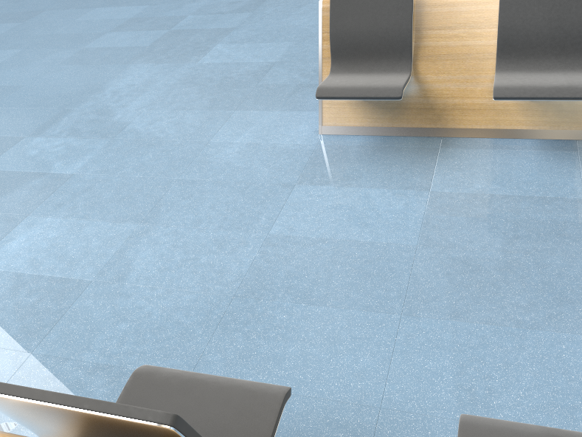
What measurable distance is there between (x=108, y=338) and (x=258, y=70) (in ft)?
10.3

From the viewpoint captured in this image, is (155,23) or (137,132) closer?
(137,132)

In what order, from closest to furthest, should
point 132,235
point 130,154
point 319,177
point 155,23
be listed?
point 132,235 < point 319,177 < point 130,154 < point 155,23

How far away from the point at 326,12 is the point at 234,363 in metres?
2.37

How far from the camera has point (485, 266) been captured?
288cm

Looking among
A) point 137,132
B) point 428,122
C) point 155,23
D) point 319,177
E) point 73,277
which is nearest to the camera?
point 73,277

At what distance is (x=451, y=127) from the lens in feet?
12.9

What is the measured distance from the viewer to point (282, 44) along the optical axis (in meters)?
5.82

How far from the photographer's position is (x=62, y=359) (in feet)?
8.81

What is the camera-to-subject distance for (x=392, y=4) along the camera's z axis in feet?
12.5

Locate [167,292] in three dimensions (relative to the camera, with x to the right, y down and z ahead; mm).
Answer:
(-568, 339, 2983)

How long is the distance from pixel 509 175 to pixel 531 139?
0.44 m

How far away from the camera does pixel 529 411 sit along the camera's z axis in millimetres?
2220

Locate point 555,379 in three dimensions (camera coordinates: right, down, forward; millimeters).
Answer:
(924, 560, 2323)

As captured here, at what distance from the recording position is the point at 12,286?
3165 millimetres

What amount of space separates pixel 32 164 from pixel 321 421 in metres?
2.95

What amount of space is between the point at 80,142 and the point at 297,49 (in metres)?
2.13

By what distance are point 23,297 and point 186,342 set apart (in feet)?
3.07

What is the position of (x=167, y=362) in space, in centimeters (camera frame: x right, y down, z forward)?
(-49, 57, 260)

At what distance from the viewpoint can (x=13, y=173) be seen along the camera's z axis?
13.9ft

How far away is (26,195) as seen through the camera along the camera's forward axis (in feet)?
13.0

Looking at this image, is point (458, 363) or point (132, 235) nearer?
point (458, 363)

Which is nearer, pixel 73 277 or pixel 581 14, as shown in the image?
pixel 73 277
